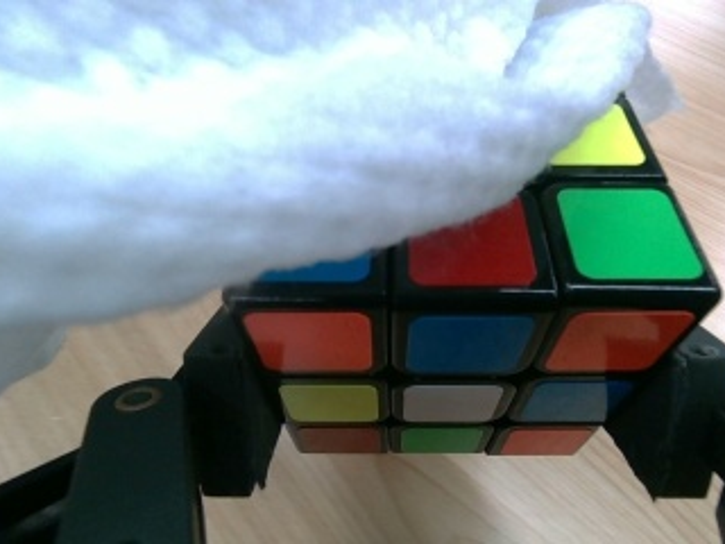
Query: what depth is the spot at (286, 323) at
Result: 6.6 centimetres
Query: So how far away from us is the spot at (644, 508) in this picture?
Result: 13.4 centimetres
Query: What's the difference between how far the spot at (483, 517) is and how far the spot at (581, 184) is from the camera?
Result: 6.4 centimetres
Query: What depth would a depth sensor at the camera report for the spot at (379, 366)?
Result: 7.3 centimetres
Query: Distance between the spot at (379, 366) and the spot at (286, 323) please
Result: 1.6 centimetres
